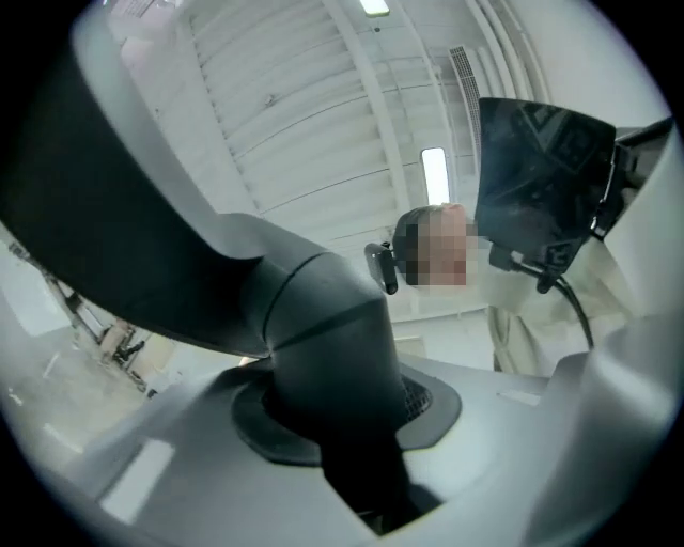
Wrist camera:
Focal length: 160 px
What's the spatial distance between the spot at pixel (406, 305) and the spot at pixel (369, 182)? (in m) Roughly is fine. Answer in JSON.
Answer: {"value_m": 1.8}
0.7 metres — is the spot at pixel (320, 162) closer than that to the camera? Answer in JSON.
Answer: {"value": false}
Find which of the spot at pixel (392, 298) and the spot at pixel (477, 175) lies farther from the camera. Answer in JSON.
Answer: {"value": "spot at pixel (392, 298)"}
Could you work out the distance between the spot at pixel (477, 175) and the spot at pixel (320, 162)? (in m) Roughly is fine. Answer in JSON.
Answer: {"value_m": 1.6}
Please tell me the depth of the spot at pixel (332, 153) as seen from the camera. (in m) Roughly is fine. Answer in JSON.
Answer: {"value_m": 1.3}
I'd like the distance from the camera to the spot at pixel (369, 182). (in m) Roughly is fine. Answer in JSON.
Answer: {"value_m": 1.4}
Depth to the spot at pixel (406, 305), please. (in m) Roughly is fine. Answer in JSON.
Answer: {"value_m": 2.3}
